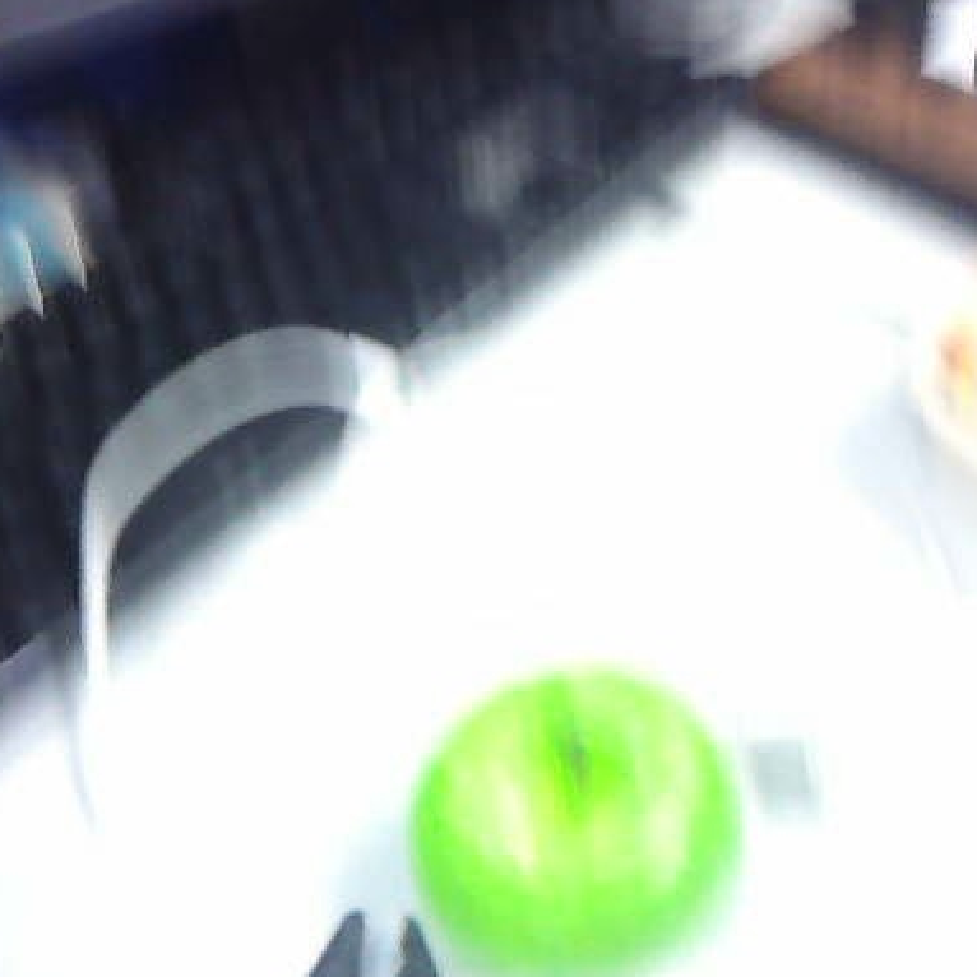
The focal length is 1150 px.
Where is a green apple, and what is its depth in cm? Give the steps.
Location: (575, 825)
Opposite edges: (438, 921), (708, 733)
Span in the image = √((708 − 438)² + (921 − 733)²) = 329 px
Physical span ≈ 7.1 cm
Depth = focal length × physical span ÷ span in the image = 1150 × 7.1 ÷ 329 = 24.8 cm
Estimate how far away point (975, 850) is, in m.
0.31
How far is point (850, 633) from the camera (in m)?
0.35
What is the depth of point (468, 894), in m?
0.24
